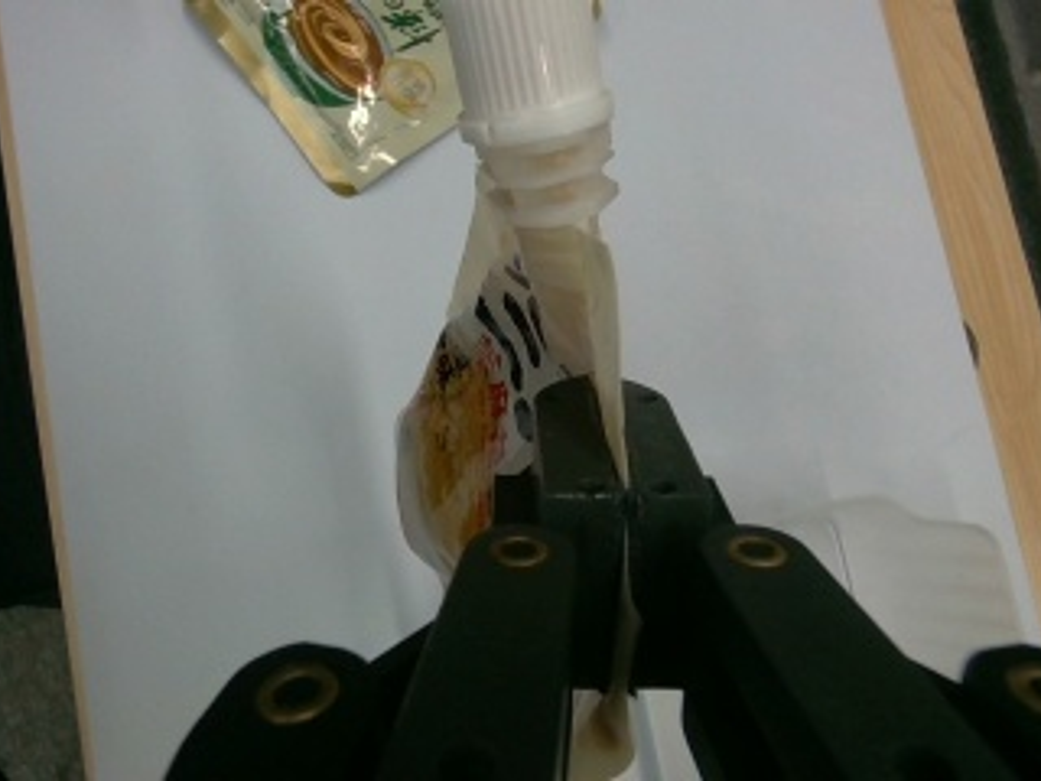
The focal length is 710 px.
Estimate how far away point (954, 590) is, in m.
0.329
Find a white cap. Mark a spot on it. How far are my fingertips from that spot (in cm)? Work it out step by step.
Where the fingertips would meet: at (588, 431), depth ≈ 11.2 cm
White cap: at (525, 56), depth ≈ 8.3 cm
Ahead = object depth - fingertip depth = 8.3 - 11.2 = -2.9 cm
Right of the fingertips ≈ -1.0 cm
Down from the fingertips ≈ -4.6 cm
Straight-line distance = sqrt(ahead^2 + right^2 + down^2) = sqrt((-2.9)^2 + (-1.0)^2 + (-4.6)^2) = 5.5 cm
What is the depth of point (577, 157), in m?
0.088
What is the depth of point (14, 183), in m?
0.310
